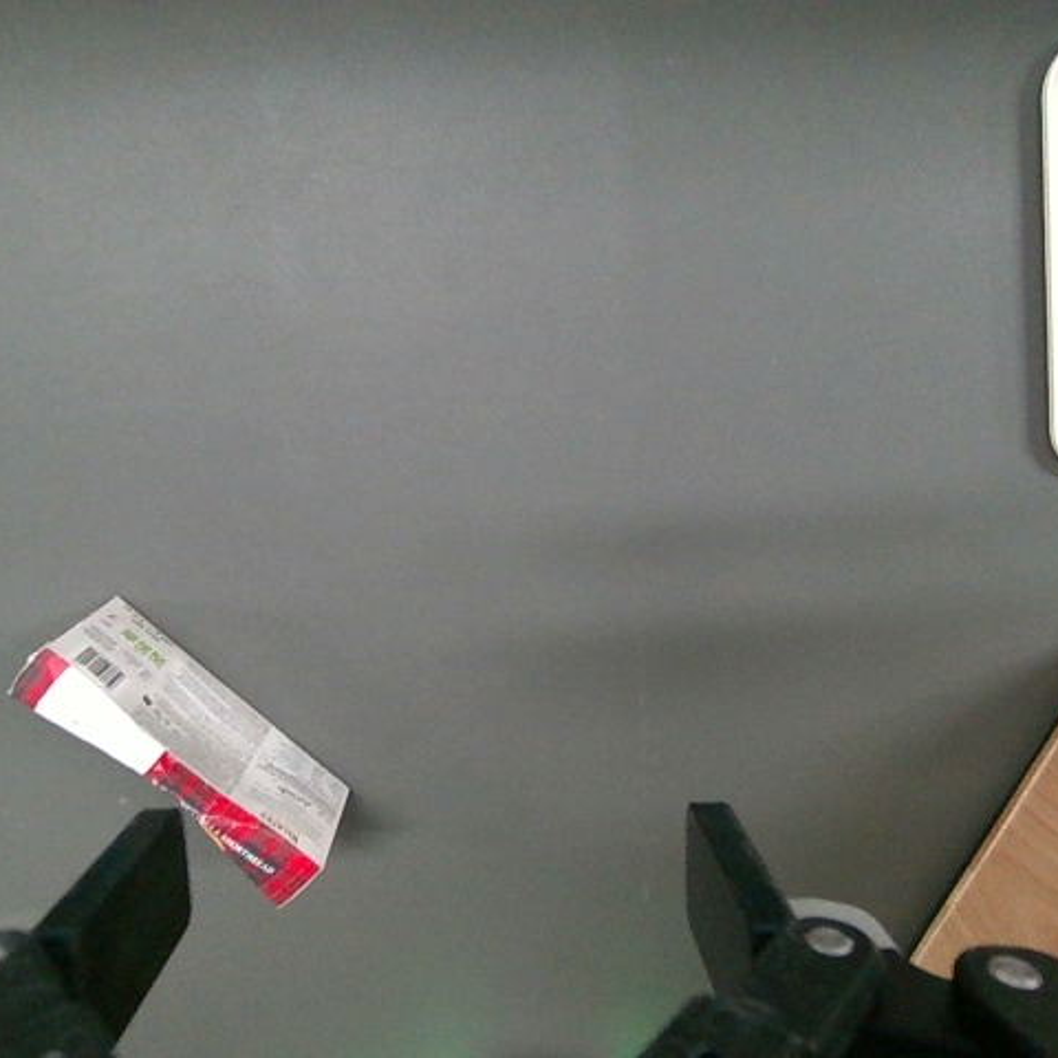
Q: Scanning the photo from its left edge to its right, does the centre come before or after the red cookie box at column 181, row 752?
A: After
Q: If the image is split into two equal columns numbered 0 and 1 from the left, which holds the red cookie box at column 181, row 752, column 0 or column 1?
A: Column 0
